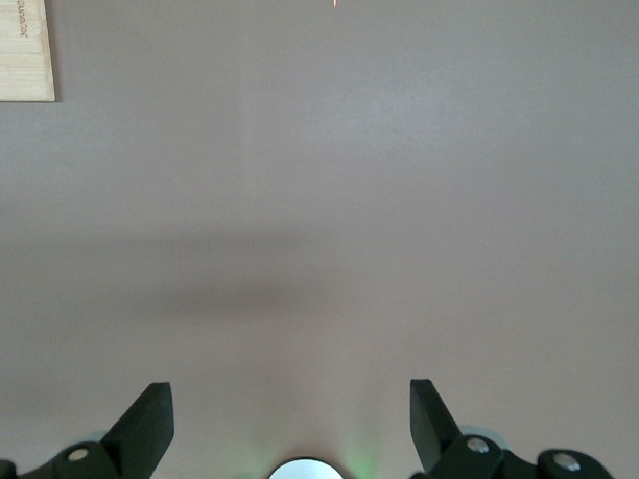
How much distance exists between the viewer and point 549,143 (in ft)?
1.990

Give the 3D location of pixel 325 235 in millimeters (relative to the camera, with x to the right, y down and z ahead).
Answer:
(9, -6, 636)

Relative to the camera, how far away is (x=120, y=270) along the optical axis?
25.57 inches

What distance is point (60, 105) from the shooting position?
60.2 cm

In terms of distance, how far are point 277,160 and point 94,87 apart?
0.957 feet

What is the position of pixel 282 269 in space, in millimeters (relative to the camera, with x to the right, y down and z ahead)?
(-59, 49, 647)

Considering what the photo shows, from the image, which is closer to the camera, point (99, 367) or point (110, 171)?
point (110, 171)

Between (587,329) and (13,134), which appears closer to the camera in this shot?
(13,134)

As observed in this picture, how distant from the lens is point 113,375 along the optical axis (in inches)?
26.92

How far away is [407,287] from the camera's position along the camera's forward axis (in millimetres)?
651

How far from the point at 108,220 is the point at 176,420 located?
0.361 metres

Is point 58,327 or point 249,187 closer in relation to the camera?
point 249,187

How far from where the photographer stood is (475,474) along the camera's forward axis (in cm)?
9.3

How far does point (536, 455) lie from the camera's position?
2.314 feet

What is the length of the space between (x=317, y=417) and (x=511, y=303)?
37.8 centimetres

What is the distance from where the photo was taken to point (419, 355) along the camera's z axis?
67.2 centimetres

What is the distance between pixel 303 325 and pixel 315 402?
0.143 m

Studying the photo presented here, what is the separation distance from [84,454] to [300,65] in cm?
57.7

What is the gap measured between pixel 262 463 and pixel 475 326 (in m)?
0.445

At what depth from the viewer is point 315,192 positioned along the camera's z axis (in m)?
0.624

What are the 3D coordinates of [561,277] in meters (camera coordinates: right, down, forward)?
(0.388, 0.061, 0.644)
